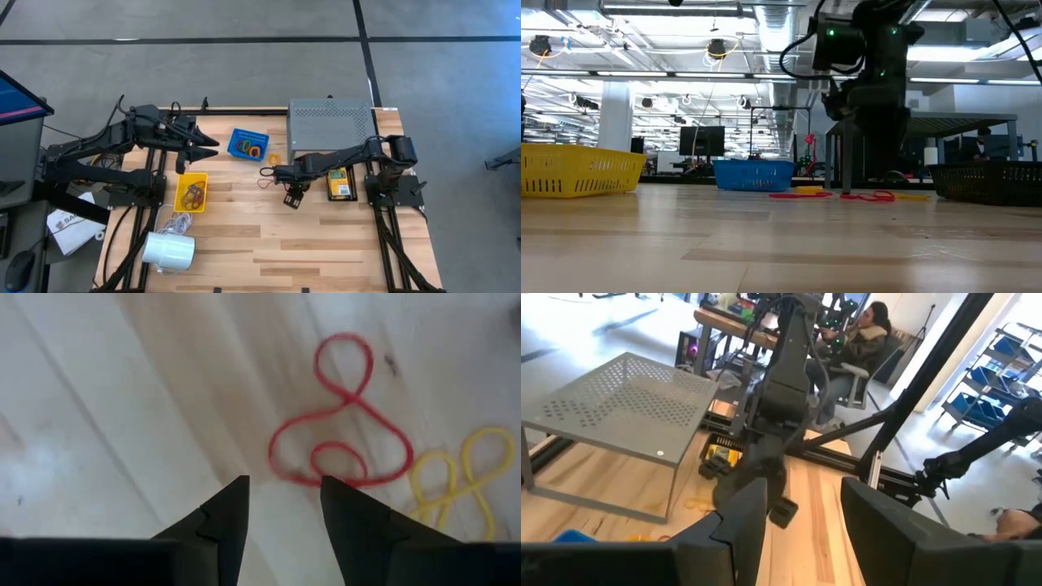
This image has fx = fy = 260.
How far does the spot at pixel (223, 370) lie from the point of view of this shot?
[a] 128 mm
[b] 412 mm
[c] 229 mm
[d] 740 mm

[a]

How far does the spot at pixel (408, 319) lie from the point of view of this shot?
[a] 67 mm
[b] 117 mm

[b]

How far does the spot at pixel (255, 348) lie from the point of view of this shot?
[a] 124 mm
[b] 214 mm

[a]

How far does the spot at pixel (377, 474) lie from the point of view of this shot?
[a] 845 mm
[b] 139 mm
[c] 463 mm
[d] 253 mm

[b]

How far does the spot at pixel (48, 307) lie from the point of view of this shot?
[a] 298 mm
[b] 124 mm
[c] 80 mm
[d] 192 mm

[b]

